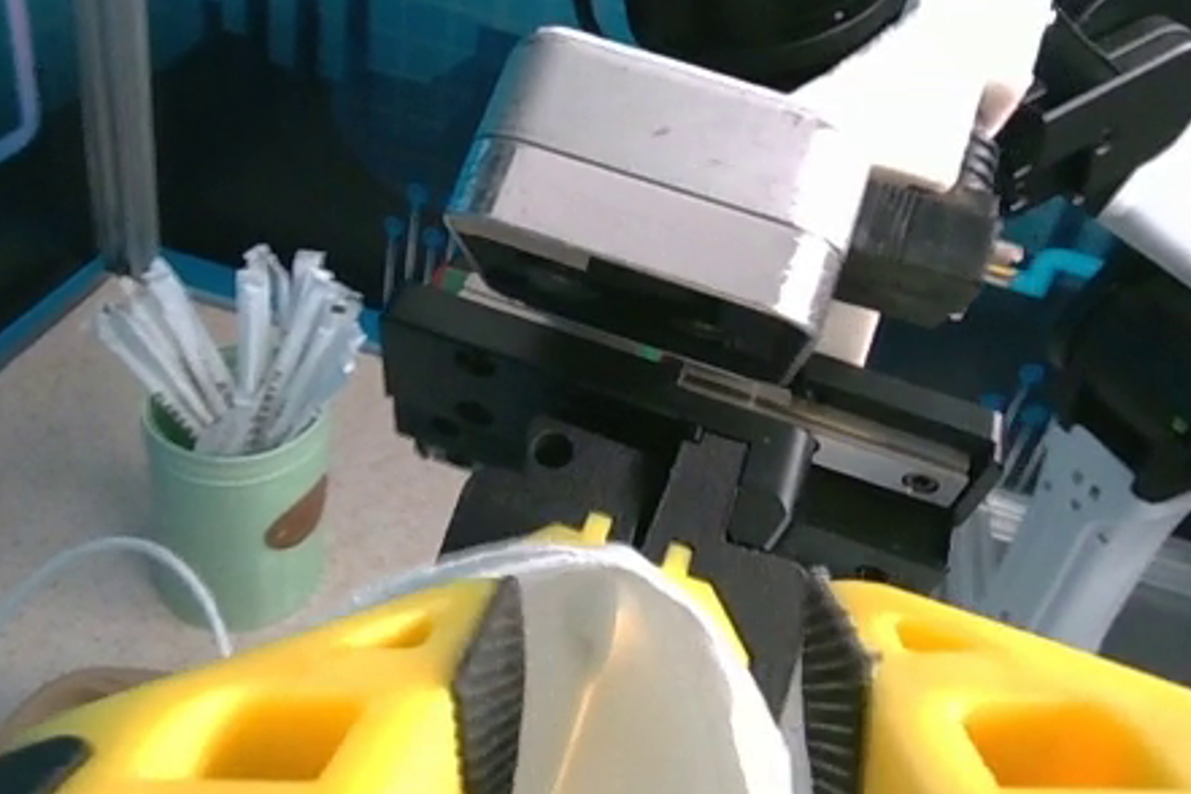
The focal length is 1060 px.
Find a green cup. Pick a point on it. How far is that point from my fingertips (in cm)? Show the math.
Where the fingertips would meet: pixel (662, 633), depth: about 9.3 cm
Green cup: pixel (244, 517), depth: about 61.9 cm
Ahead = object depth - fingertip depth = 61.9 - 9.3 = 52.6 cm
Right of the fingertips: about -24.0 cm
Down from the fingertips: about 12.6 cm
Distance = sqrt(ahead^2 + right^2 + down^2) = sqrt(52.6^2 + (-24.0)^2 + 12.6^2) = 59.2 cm
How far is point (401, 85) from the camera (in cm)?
85.5
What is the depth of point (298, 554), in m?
0.668
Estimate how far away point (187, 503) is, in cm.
61.1
